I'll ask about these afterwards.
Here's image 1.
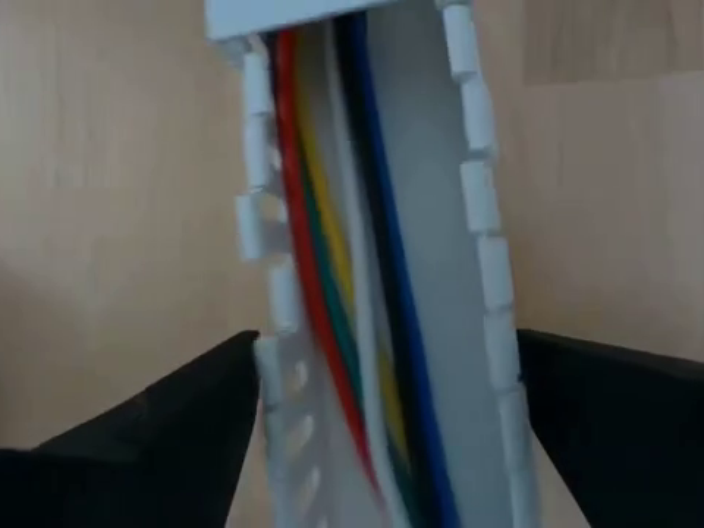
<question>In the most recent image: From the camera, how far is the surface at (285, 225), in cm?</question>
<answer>11.7 centimetres</answer>
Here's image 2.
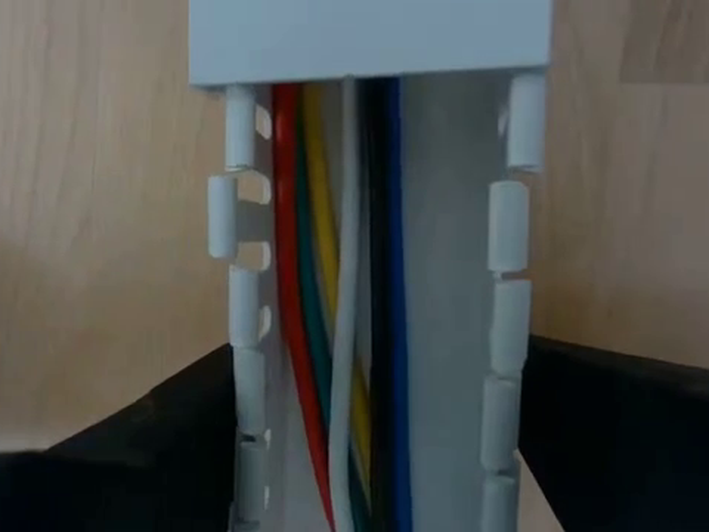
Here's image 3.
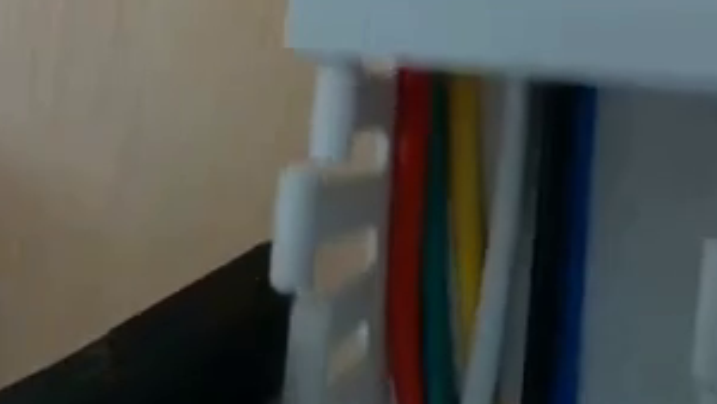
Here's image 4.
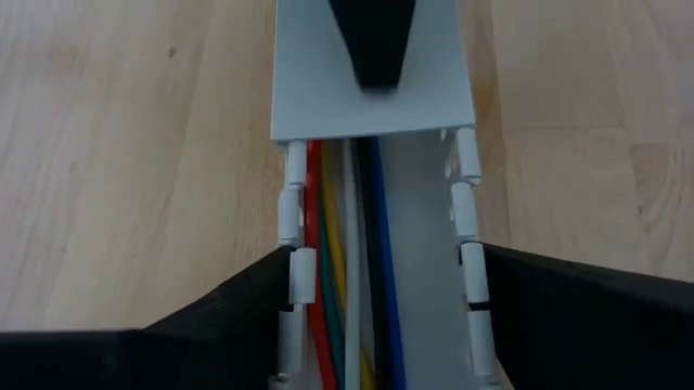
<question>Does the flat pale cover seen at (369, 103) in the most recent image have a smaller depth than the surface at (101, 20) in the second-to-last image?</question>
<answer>yes</answer>
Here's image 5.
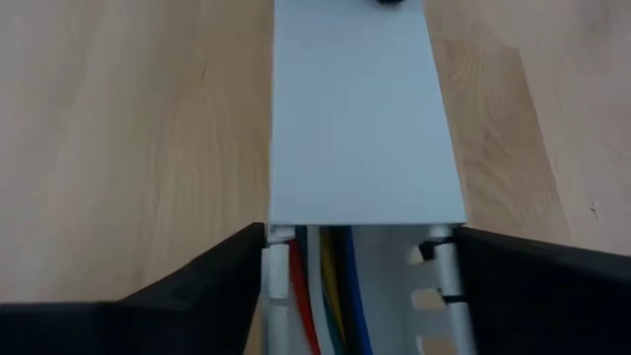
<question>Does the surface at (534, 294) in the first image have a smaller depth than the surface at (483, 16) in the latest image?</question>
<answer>yes</answer>
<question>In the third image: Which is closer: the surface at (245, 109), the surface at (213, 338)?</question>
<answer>the surface at (213, 338)</answer>
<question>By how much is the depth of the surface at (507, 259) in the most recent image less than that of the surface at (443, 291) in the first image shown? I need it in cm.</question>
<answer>4.8 centimetres</answer>
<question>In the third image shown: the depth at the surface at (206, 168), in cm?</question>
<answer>14.3 centimetres</answer>
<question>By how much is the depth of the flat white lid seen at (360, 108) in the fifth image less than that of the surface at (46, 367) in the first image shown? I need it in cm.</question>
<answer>5.7 centimetres</answer>
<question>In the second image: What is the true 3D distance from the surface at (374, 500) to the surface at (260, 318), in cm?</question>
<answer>5.0 centimetres</answer>
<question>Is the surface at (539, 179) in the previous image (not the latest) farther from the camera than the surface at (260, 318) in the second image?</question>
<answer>yes</answer>
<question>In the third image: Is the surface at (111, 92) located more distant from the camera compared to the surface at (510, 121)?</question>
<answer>yes</answer>
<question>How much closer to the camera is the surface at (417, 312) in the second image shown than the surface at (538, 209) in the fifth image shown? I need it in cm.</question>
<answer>3.1 centimetres</answer>
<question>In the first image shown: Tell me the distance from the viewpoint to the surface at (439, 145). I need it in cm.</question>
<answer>11.9 centimetres</answer>
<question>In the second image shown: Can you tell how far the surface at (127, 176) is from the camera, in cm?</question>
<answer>12.2 centimetres</answer>
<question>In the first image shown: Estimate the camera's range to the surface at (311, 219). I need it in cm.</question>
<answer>11.8 centimetres</answer>
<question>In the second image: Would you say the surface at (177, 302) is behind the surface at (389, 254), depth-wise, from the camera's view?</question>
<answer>yes</answer>
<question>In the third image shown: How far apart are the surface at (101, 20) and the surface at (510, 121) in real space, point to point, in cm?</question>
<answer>8.5 centimetres</answer>
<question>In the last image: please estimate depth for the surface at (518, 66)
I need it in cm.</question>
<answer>16.6 centimetres</answer>
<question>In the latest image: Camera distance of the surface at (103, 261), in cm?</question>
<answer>11.5 centimetres</answer>
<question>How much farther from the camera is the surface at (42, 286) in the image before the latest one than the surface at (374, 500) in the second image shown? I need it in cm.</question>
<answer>2.5 centimetres</answer>
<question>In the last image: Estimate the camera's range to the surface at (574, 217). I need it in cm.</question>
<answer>13.9 centimetres</answer>
